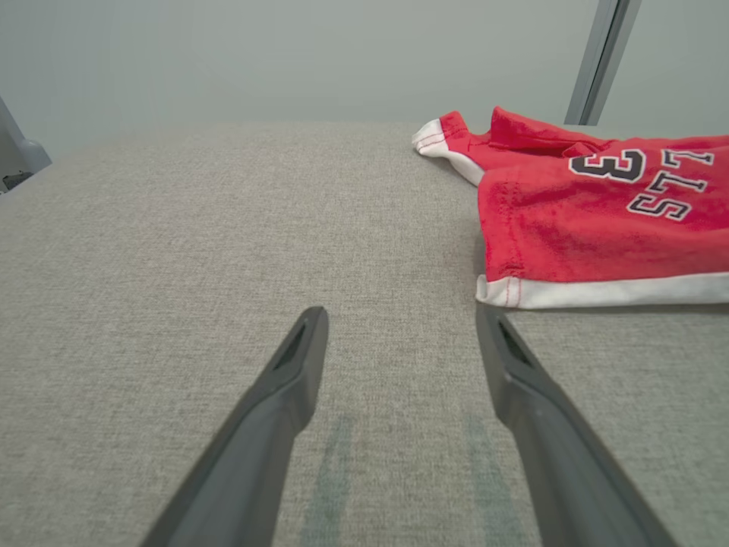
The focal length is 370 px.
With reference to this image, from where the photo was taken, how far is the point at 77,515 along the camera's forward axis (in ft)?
0.40

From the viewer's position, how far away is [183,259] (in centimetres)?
20.9

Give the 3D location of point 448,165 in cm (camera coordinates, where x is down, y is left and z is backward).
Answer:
(-7.9, -6.2, -27.3)

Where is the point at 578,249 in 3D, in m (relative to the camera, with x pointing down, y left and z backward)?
(-0.011, -0.094, -0.154)

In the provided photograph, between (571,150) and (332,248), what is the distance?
17.1cm

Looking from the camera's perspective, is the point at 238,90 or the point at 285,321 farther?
the point at 238,90

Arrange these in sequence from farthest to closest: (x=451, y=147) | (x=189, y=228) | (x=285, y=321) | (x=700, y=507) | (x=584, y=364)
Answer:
(x=451, y=147)
(x=189, y=228)
(x=285, y=321)
(x=584, y=364)
(x=700, y=507)

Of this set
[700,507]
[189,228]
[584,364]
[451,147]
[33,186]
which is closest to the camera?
[700,507]

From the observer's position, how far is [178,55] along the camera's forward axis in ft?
2.00

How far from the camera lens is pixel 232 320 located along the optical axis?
17.4 centimetres

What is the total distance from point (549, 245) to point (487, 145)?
152mm

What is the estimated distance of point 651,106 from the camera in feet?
1.94

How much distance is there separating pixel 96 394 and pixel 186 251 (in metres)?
0.09

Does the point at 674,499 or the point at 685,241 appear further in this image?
the point at 685,241

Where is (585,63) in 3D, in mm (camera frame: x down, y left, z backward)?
(-338, -351, -563)

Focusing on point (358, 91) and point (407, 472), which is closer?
point (407, 472)

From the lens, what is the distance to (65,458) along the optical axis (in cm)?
13.7

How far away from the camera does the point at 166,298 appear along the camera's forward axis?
18.9 cm

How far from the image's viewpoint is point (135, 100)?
26.07 inches

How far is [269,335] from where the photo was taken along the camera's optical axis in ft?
0.54

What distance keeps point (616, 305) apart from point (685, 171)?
67 millimetres

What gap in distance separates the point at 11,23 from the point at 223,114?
32.0 cm

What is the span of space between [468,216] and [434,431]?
134mm
